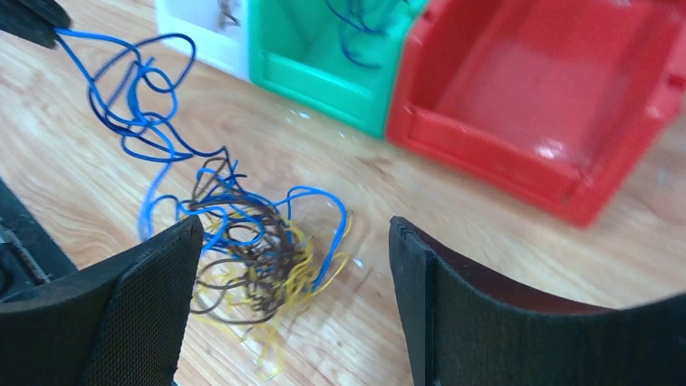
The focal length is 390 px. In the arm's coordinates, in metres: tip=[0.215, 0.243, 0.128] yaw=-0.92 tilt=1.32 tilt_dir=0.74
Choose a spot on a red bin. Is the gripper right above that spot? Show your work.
Red bin: at (545, 78)
Spot straight below the gripper: (362, 280)
Error right in the picture ≈ 0.131 m
Error up in the picture ≈ 0.121 m
Picture right, in the arm's axes = (cos(yaw), sin(yaw)) = (cos(-0.92), sin(-0.92)) = (0.606, -0.796)
Picture up, in the arm's axes = (-sin(yaw), cos(yaw)) = (0.796, 0.606)
Move = error right × picture right + error up × picture up = 0.131 × (0.606, -0.796) + 0.121 × (0.796, 0.606) = (0.176, -0.031) m
Target = tip + move = (0.215, 0.243) + (0.176, -0.031) = (0.391, 0.212) m
Distance to move = √(0.176² + (-0.031)²) = 0.179 m
Lined up (within 0.02 m)? 0.179 ≥ 0.02, so no
